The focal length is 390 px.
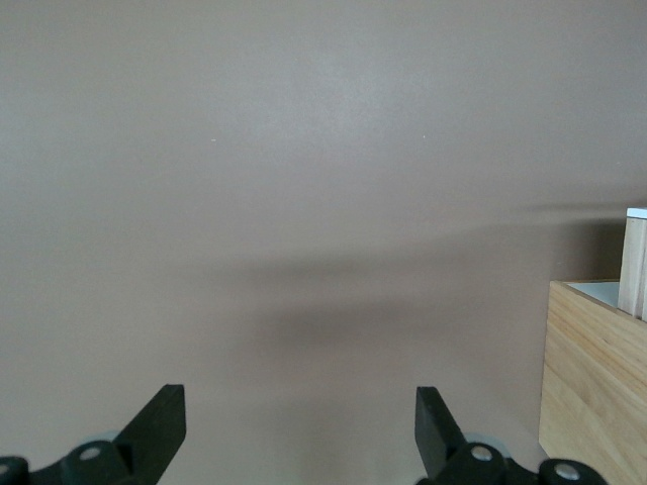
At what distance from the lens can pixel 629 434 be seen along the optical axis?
0.394 meters

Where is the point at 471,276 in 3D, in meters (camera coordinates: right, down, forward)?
(0.200, 0.041, 0.541)

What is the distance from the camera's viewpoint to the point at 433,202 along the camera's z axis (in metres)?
0.521

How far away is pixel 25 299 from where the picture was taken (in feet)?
1.846

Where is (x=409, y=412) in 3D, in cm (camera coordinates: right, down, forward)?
(12.5, 24.9, 58.5)

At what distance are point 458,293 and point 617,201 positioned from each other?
0.788 feet

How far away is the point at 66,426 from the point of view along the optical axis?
1.974 ft

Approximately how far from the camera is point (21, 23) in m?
0.485

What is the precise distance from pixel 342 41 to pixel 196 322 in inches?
16.77

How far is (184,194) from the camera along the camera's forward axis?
52.6 centimetres

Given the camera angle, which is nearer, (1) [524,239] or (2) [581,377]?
(2) [581,377]

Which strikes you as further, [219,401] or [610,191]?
[219,401]

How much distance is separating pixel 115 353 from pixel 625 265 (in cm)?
66.9

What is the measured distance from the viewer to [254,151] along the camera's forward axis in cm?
51.2

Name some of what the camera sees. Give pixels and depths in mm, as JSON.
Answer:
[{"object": "box", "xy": [596, 395], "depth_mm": 444}]

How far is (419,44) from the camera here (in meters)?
0.481

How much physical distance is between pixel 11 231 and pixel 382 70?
551 mm
